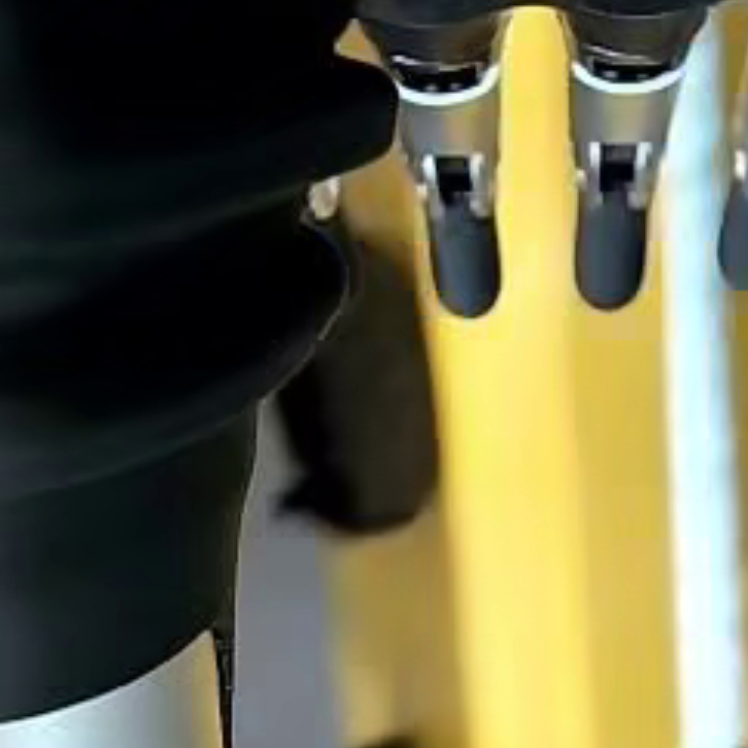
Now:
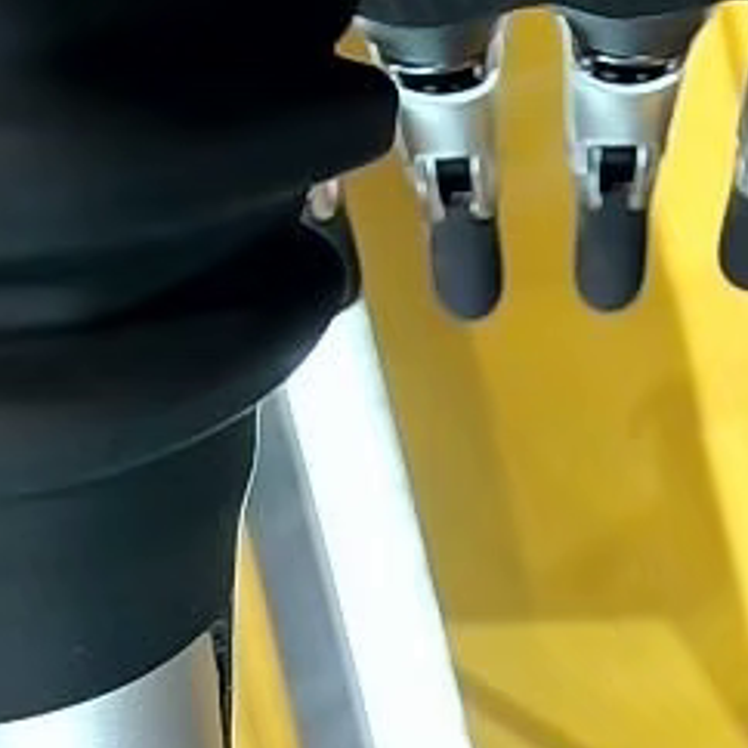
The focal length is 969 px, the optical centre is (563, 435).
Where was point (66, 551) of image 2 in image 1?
on the gripper
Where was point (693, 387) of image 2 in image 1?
out of view
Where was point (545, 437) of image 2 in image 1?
out of view
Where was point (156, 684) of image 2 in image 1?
on the gripper
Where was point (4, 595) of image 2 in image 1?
on the gripper
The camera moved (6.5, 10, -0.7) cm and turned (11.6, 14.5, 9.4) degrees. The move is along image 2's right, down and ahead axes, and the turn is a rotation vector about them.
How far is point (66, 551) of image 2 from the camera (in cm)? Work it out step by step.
Match in image 1: it moves with the camera, so can't triangulate
Estimated depth ≈ 6.4 cm
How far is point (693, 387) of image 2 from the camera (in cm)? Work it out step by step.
Match in image 1: out of view, so can't triangulate
Estimated depth ≈ 53.6 cm
